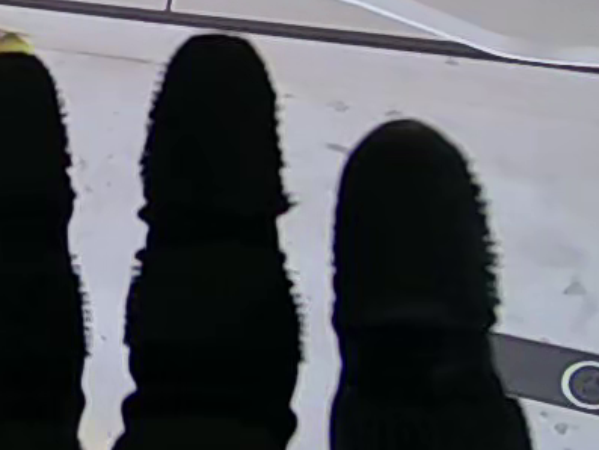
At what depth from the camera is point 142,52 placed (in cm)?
53.4

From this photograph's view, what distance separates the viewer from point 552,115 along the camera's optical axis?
546mm

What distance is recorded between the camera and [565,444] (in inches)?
22.56

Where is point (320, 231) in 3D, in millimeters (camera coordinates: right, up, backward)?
(10, -4, -561)

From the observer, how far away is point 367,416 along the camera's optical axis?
105 millimetres

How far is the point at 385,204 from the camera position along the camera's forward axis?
4.22 inches

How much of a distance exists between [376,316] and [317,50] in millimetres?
446

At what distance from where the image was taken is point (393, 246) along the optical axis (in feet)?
0.35

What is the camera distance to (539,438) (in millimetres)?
573

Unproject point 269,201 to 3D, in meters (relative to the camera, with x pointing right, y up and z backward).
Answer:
(-0.004, 0.003, -0.109)

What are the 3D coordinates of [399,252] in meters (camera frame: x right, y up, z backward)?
(0.011, -0.003, -0.106)

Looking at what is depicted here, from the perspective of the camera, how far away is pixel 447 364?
106 mm

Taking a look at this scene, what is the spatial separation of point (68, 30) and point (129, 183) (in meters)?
0.11

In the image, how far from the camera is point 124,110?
545mm
